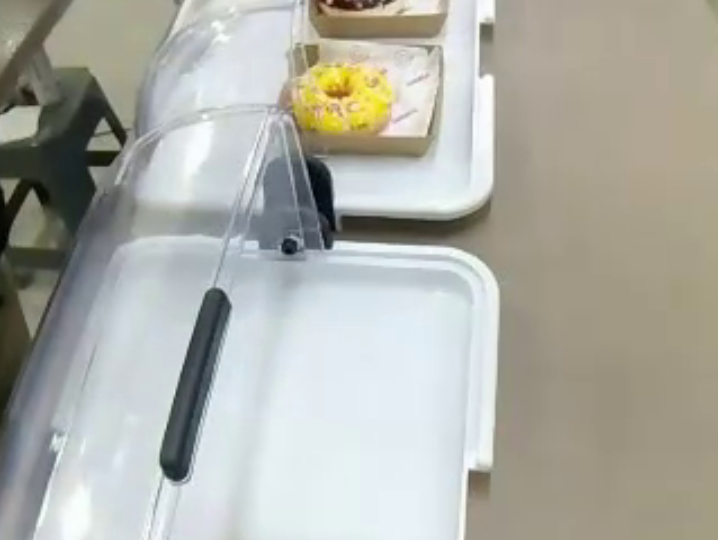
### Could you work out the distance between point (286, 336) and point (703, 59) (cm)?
Roughly 53.7 cm in a straight line.

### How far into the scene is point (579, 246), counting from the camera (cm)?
The camera is 64.1 cm from point (579, 246).

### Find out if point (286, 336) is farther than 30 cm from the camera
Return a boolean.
true

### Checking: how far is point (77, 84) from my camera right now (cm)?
I'd estimate 160.7 cm.

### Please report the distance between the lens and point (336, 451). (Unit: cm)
It's 53.3 cm away.

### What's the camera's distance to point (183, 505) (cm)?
Depth: 51.4 cm.

